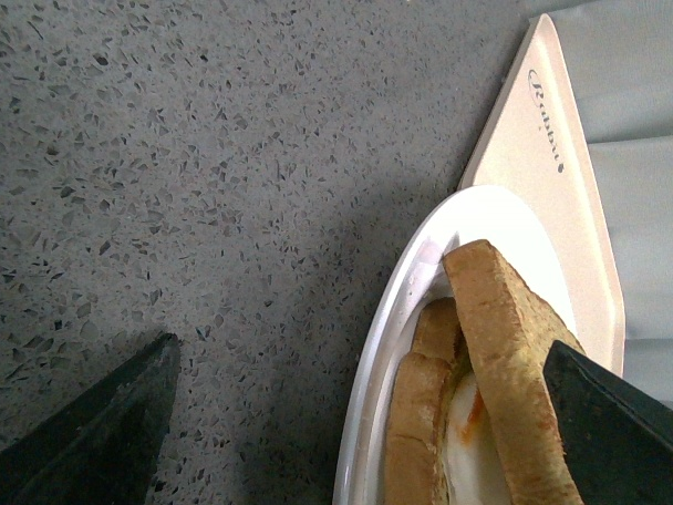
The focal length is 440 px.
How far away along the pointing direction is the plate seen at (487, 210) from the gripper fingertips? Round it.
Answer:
0.08 meters
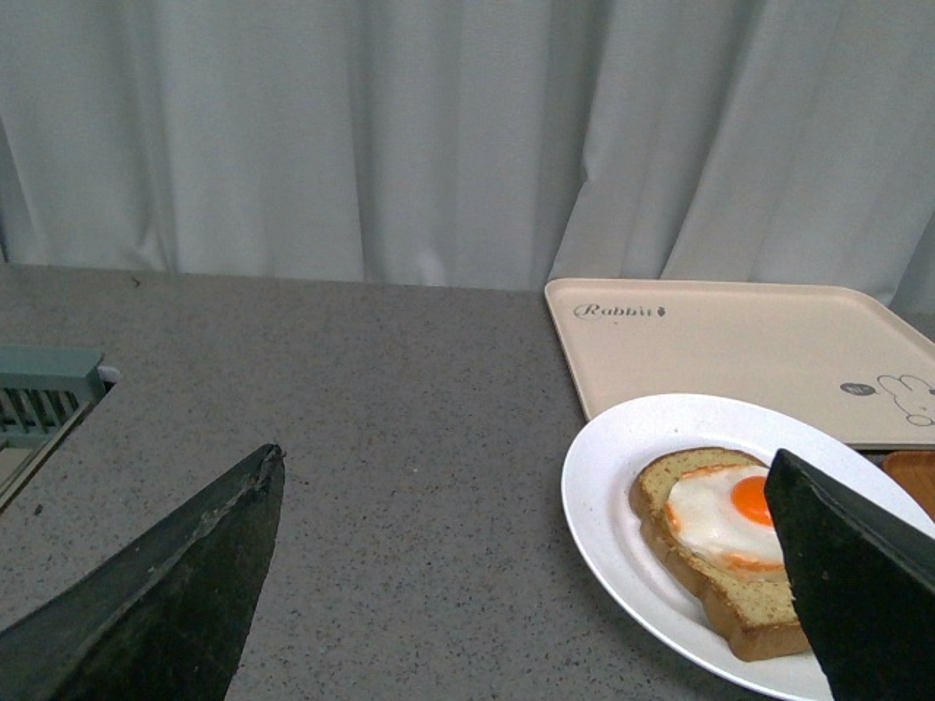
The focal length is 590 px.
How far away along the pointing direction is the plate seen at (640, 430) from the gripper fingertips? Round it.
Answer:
0.26 meters
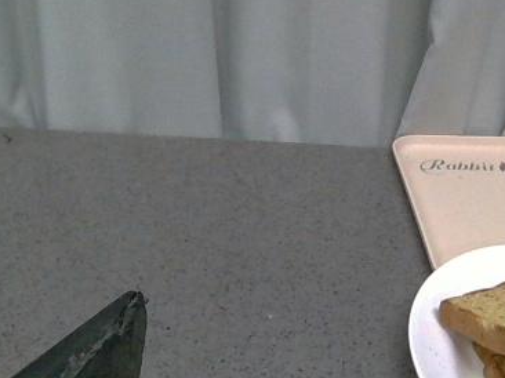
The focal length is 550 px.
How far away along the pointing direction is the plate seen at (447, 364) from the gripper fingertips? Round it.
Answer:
0.18 meters
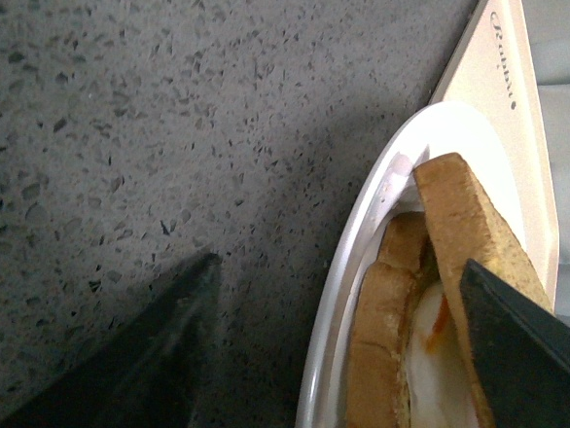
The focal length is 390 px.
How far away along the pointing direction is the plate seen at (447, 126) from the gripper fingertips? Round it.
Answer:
0.06 meters
